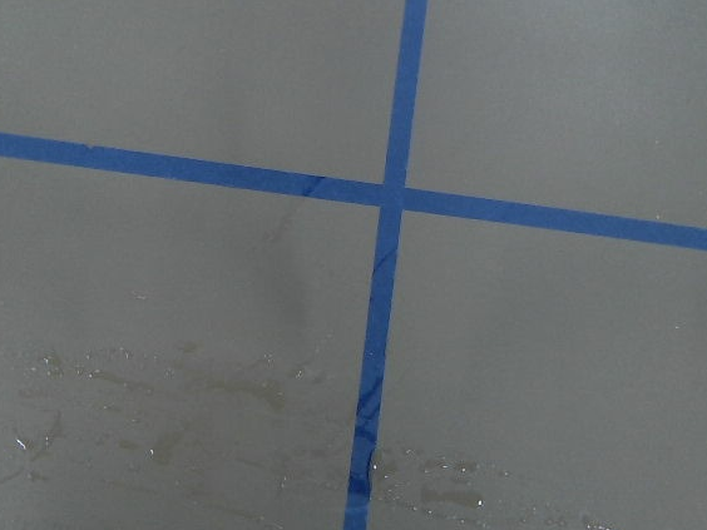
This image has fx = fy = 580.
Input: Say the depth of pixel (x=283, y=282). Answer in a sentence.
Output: From the viewpoint of this photo, pixel (x=283, y=282) is 0.257 m away.
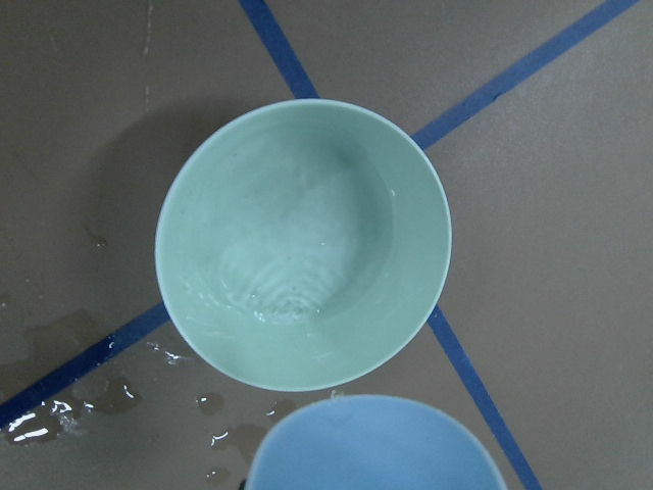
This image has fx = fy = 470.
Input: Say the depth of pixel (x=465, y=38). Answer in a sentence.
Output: From the viewpoint of this photo, pixel (x=465, y=38) is 0.225 m away.
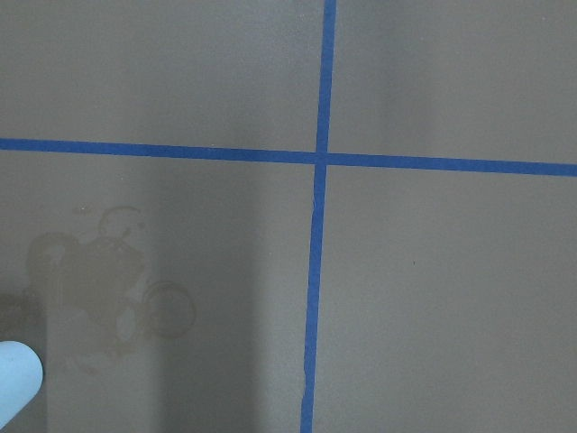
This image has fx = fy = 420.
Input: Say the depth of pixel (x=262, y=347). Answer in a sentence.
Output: From the viewpoint of this photo, pixel (x=262, y=347) is 0.358 m away.
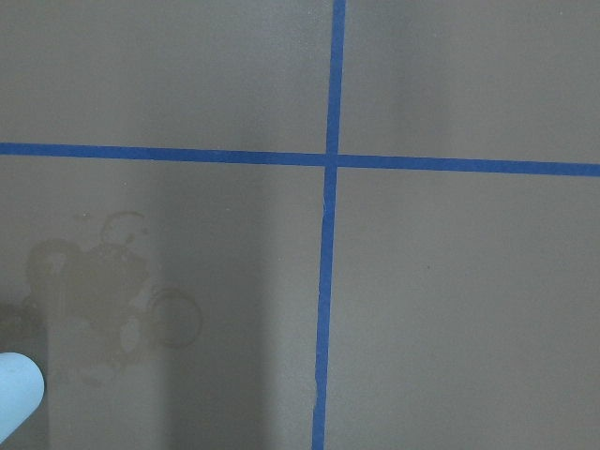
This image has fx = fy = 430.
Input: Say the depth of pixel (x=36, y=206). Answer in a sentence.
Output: From the viewpoint of this photo, pixel (x=36, y=206) is 0.363 m away.
